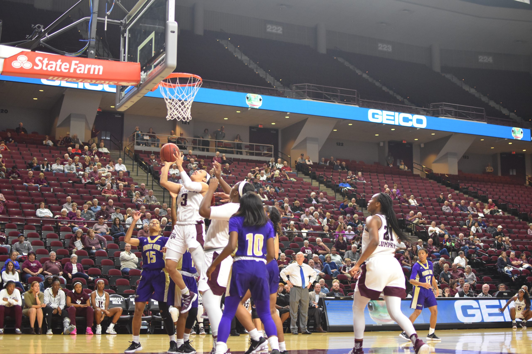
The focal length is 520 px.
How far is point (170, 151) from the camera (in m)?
6.336
